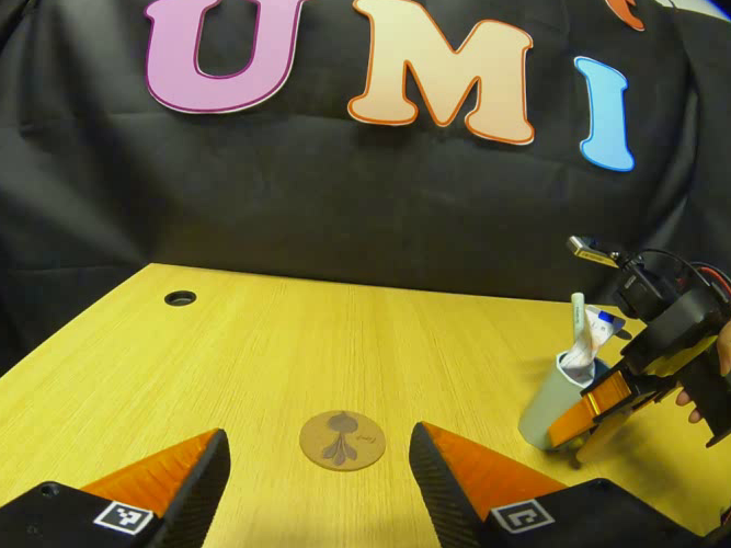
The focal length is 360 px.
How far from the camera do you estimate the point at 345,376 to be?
409 millimetres

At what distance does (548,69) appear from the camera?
1.637 feet

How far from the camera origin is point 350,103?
0.509m

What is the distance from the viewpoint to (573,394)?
27.0 centimetres

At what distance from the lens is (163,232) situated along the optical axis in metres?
0.582

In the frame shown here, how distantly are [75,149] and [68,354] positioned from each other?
0.445 meters

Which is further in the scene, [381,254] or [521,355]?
[381,254]

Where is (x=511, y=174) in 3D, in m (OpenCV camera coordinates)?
(0.275, -0.208, 0.592)

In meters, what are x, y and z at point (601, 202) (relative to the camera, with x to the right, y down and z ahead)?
(0.522, -0.179, 0.628)

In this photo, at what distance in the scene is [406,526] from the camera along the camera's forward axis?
215mm

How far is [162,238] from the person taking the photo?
58.8 centimetres

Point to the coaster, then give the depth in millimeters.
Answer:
[343,440], 307 millimeters

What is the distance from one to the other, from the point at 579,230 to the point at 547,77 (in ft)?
1.202

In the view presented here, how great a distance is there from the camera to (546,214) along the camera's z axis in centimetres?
63.2

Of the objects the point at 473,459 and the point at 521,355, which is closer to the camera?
the point at 473,459

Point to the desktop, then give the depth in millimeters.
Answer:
(181, 299), 518 millimeters

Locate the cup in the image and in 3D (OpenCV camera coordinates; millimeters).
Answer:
(550, 411), at (188, 150, 287)

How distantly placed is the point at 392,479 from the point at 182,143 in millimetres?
622

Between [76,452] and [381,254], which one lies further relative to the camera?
[381,254]

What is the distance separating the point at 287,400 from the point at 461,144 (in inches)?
20.84
